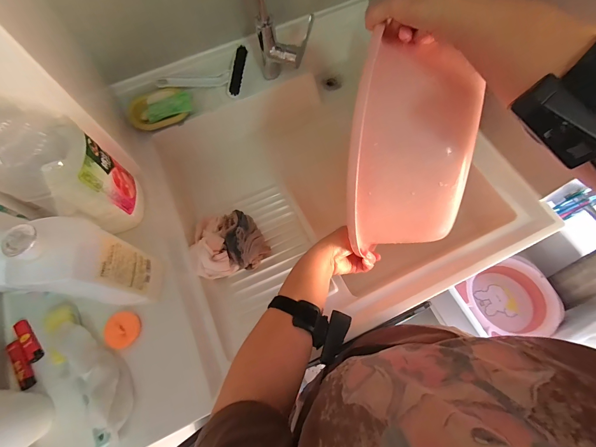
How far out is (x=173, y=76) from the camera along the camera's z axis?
26.01 inches

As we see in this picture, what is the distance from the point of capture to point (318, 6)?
0.727m

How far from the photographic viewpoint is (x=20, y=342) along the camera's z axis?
457 mm

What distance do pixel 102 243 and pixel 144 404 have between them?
0.253 metres

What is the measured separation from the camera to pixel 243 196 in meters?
0.677

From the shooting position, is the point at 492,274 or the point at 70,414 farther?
the point at 492,274

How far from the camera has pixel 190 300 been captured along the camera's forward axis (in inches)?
19.91

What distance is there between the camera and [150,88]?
0.647 metres

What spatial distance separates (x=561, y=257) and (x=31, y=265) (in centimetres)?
153.6

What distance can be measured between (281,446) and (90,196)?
46.0cm

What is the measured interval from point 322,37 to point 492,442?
33.60 inches

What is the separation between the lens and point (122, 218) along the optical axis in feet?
1.693

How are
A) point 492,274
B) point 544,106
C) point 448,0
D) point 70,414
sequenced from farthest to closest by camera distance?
point 492,274 → point 70,414 → point 448,0 → point 544,106

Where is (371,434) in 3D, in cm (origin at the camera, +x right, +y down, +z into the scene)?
(5.0, 14.4, 19.7)

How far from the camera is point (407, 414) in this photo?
20.3cm

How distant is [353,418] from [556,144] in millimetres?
257

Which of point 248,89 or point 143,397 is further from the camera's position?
point 248,89

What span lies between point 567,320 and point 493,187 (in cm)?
84.0

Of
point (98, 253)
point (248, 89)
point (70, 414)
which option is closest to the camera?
point (98, 253)

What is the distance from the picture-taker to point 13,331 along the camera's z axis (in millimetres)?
475

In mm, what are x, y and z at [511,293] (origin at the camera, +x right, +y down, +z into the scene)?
(824, 271, 1115)

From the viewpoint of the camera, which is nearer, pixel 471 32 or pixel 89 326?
pixel 471 32

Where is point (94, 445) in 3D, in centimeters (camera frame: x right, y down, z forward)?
(-29.0, 31.7, 41.1)
